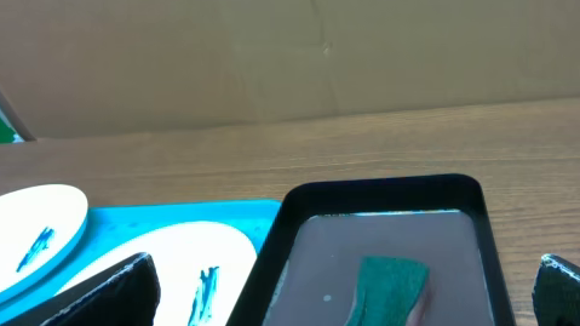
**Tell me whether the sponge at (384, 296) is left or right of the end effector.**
right

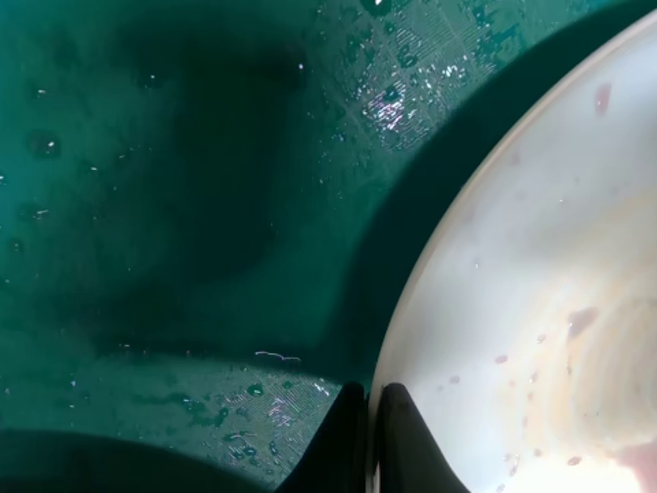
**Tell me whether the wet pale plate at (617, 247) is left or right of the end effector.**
right

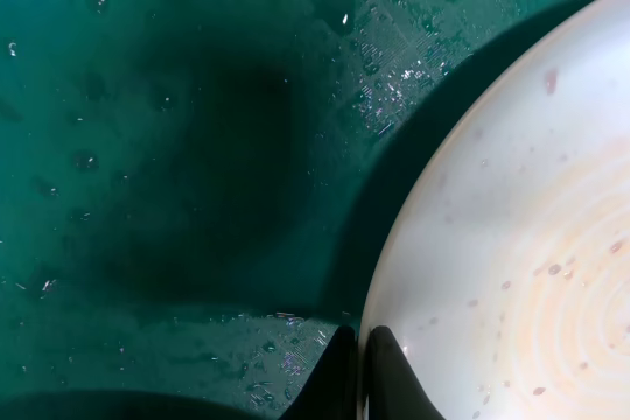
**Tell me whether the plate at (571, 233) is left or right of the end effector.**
right

